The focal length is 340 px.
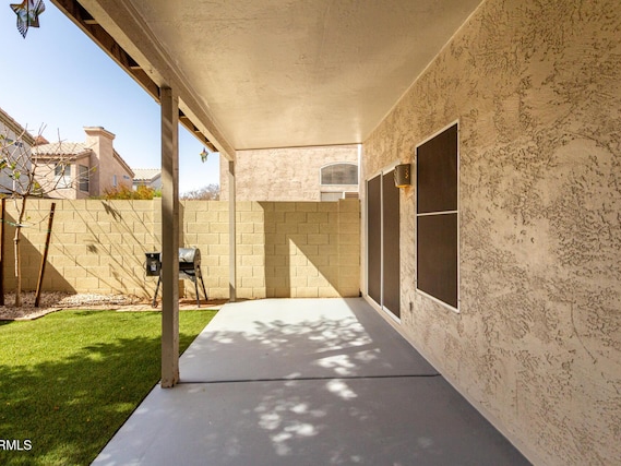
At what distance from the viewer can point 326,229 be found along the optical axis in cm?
723

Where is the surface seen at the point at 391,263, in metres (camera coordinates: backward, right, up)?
(-5.20, 1.22, -0.47)

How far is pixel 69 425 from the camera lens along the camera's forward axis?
2.50 m

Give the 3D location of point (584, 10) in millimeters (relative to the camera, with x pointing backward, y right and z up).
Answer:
(-1764, 1395, 1135)

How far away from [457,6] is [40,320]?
6.76 metres

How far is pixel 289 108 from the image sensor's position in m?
4.78

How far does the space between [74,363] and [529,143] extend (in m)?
4.63

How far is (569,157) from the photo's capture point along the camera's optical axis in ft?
6.14

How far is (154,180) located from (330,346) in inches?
1236

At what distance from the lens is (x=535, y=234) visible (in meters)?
2.13

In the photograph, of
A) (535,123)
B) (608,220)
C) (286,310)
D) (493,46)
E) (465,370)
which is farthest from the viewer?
(286,310)

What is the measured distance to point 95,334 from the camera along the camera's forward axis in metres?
4.62

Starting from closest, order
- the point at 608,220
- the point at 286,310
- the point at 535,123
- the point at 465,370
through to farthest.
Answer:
1. the point at 608,220
2. the point at 535,123
3. the point at 465,370
4. the point at 286,310

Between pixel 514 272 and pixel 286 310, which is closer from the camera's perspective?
pixel 514 272

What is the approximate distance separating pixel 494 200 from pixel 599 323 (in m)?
1.11

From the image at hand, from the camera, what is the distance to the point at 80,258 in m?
6.69

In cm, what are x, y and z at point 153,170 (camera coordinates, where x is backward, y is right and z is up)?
(-3308, -1547, 610)

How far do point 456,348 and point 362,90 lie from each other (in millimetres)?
3125

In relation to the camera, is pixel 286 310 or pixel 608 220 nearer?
pixel 608 220

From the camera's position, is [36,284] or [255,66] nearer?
[255,66]

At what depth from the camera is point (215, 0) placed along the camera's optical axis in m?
2.45

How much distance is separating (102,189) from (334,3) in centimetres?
2378

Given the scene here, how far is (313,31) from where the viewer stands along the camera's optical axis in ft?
9.54
